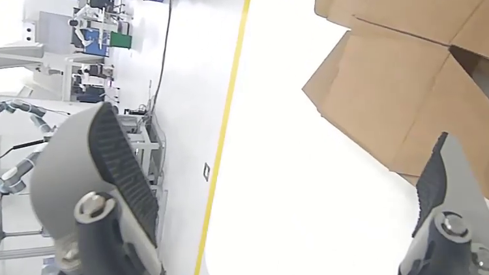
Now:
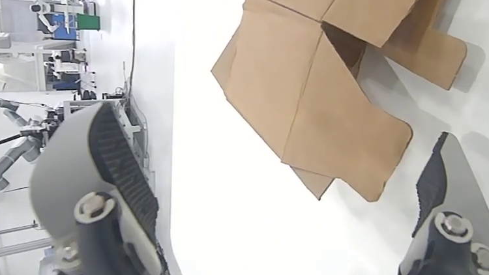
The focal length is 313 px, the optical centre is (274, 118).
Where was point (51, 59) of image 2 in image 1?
[80, 72]
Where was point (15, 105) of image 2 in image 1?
[42, 111]
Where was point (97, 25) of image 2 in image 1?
[128, 44]
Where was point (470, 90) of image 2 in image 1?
out of view
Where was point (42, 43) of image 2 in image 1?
[72, 56]
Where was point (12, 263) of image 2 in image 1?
[10, 268]
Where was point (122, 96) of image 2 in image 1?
[144, 113]
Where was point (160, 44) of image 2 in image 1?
[188, 67]
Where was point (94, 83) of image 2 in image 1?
[117, 98]
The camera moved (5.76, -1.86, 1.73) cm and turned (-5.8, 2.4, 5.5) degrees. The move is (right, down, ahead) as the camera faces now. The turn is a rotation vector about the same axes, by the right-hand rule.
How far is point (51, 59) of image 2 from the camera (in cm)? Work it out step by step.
Same point in image 1: (80, 72)
Lens distortion: too large to triangulate
Depth ≈ 696.3 cm
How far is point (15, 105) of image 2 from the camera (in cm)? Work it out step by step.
Same point in image 1: (42, 111)
Lens distortion: too large to triangulate
Depth ≈ 386.9 cm
